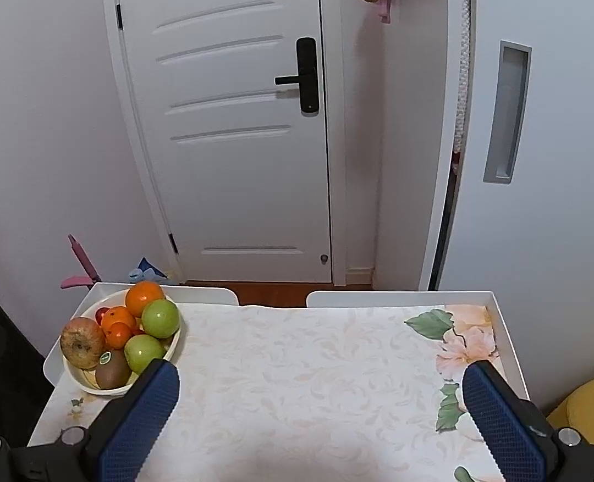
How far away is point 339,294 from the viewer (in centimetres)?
45.1

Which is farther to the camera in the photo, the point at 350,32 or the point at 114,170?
the point at 114,170

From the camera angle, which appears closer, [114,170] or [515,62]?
[515,62]

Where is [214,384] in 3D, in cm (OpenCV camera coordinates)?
(-10.5, 17.6, 38.3)

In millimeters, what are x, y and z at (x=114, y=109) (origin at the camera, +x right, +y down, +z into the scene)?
(-716, -524, 1112)

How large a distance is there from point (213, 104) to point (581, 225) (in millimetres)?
1171

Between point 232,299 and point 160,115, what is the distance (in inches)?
39.88

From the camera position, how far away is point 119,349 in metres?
0.390

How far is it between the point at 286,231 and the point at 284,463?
1.178m

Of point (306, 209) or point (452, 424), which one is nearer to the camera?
point (452, 424)

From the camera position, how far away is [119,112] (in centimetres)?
114.8

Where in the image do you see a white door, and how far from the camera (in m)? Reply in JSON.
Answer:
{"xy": [235, 113], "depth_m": 1.164}

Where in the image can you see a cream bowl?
[169, 352]

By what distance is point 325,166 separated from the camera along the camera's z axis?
49.01 inches

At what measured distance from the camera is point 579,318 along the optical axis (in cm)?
53.1

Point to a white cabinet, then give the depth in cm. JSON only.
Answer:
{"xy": [565, 140], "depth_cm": 34.5}

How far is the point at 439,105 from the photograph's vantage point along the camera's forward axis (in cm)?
37.9

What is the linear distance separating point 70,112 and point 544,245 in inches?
51.58

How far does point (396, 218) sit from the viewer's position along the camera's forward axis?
81.6 centimetres

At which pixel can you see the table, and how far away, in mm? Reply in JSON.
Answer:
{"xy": [318, 443], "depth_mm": 310}

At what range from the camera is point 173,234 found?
4.970 feet
